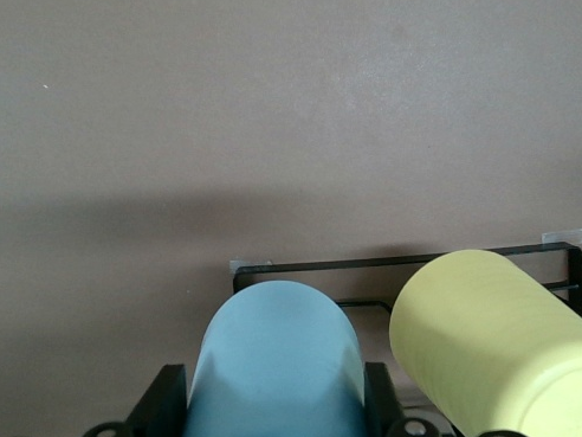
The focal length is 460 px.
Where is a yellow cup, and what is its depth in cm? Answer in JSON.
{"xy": [491, 346], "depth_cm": 16.0}
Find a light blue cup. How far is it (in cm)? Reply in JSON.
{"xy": [275, 412], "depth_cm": 12.0}
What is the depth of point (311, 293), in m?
0.190
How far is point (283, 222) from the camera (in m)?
0.300
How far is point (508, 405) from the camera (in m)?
0.145
